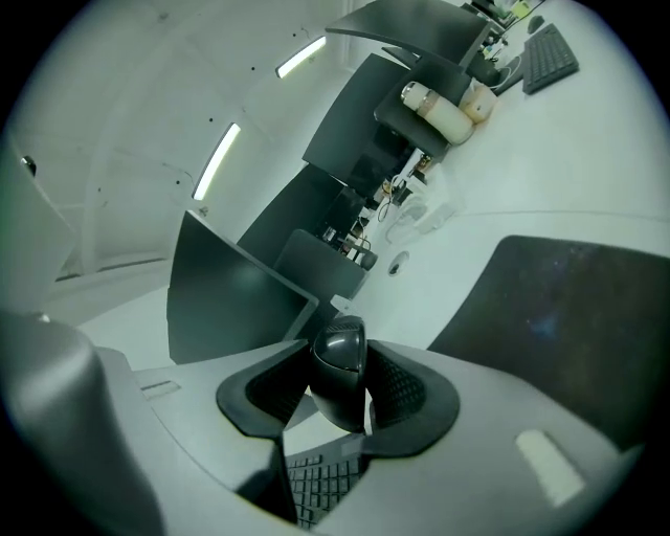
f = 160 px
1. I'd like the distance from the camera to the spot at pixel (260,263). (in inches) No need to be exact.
10 in
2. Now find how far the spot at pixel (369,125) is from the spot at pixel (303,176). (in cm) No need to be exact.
38 cm
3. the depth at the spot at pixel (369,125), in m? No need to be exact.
0.52 m
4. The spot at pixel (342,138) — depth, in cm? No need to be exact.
56 cm
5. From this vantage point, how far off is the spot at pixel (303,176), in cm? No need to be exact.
70 cm
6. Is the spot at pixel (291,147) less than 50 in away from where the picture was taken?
no
